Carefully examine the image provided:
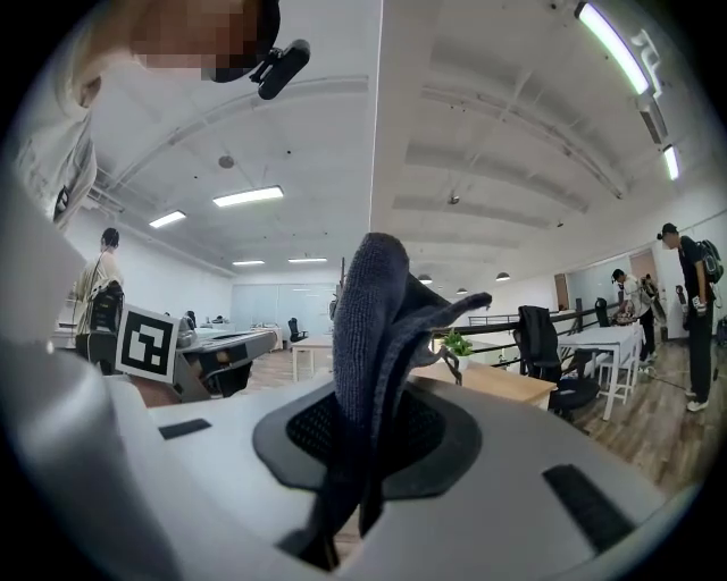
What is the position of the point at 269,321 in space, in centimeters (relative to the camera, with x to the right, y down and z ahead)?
(-336.1, 116.2, 546.1)

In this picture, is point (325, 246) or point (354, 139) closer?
point (354, 139)

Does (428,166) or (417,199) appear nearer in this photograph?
(428,166)

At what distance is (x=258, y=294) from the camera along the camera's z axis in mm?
5639

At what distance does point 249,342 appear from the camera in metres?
0.191

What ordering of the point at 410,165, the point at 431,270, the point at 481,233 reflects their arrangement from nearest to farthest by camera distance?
1. the point at 410,165
2. the point at 481,233
3. the point at 431,270

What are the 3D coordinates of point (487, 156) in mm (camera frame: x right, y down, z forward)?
(2003, -2194, 2082)

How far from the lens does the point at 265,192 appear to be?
2.030 metres

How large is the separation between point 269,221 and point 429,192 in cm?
389.3

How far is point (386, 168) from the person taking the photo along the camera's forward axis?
1114mm

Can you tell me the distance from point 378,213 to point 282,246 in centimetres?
471.3

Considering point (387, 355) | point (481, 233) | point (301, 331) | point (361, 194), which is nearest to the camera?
point (387, 355)

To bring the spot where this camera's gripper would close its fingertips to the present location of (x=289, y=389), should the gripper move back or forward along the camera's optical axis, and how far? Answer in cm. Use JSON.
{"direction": "back", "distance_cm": 3.0}

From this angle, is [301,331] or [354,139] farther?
[301,331]

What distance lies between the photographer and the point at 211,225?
3552 mm

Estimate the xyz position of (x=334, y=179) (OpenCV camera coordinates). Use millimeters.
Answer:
(-616, -2069, 2943)

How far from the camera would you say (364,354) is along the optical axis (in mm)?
75

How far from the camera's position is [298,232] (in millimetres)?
4554

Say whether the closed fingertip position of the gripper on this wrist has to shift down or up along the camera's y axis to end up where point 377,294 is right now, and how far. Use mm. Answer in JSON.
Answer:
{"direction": "up", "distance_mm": 50}

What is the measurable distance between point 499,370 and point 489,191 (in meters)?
3.773

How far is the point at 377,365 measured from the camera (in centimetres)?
7.7

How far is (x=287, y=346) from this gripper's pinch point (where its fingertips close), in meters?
6.152

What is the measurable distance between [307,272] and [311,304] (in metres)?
1.201

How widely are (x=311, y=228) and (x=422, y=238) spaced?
3.272 m

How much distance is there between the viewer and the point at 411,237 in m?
5.031

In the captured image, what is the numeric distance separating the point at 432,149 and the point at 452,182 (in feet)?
3.195

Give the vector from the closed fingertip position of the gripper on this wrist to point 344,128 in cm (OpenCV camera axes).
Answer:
(-31.0, -234.7, 183.6)
